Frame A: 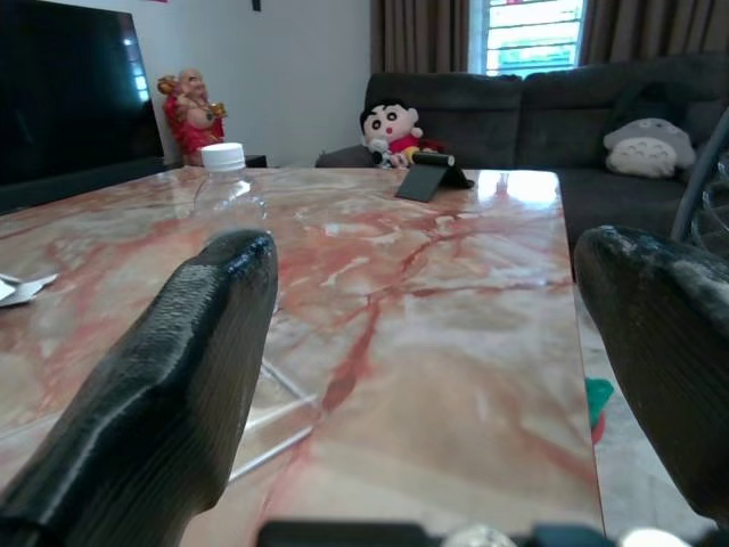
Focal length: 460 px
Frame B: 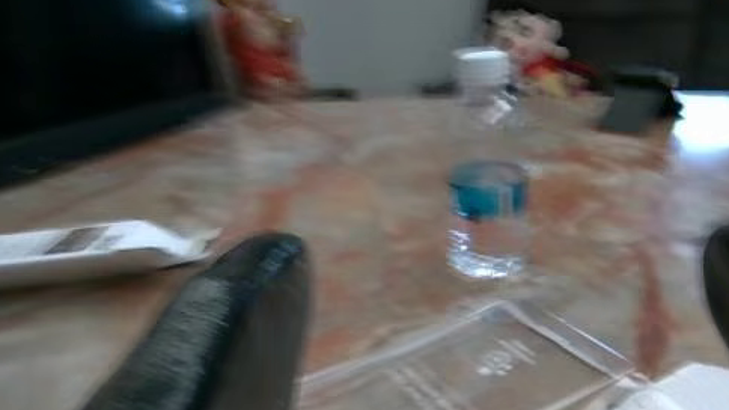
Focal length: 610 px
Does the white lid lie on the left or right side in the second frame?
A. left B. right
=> B
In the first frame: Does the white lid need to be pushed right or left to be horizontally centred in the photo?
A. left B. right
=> B
